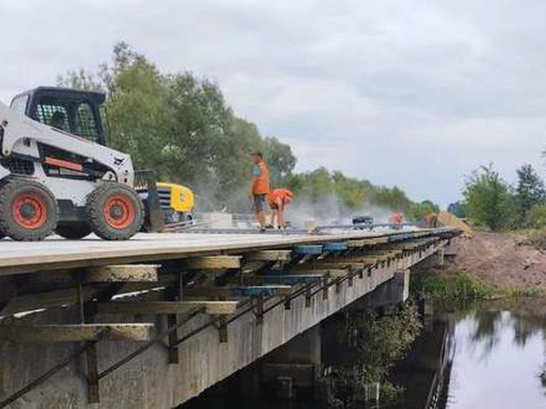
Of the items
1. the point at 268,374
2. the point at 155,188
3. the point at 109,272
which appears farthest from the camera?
the point at 268,374

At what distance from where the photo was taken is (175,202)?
26366 mm

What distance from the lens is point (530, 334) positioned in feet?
103

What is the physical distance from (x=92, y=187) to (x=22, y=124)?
61.5 inches

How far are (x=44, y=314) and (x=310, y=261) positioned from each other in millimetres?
7144

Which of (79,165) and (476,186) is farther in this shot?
(476,186)

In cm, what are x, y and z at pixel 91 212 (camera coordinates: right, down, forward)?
(-274, 12, 1143)

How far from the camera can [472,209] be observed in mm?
69798

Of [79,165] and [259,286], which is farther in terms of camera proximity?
[79,165]

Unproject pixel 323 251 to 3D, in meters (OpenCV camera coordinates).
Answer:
(0.79, 0.73, 11.84)

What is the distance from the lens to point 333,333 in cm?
2604

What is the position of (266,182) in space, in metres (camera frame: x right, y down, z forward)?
(-0.14, -0.47, 16.03)

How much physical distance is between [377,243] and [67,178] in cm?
809

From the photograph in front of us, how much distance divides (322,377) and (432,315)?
17722 mm

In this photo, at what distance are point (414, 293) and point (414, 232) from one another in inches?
463

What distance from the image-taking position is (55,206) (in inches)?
432

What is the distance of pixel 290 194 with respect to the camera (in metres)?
18.9

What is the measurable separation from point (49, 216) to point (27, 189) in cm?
51

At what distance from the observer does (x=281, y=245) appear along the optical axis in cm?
1005

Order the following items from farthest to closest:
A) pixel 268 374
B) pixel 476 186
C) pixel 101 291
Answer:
pixel 476 186
pixel 268 374
pixel 101 291

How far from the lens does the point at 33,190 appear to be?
10.7 metres

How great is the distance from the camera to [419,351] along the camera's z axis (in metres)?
26.9

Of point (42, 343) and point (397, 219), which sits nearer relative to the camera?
point (42, 343)
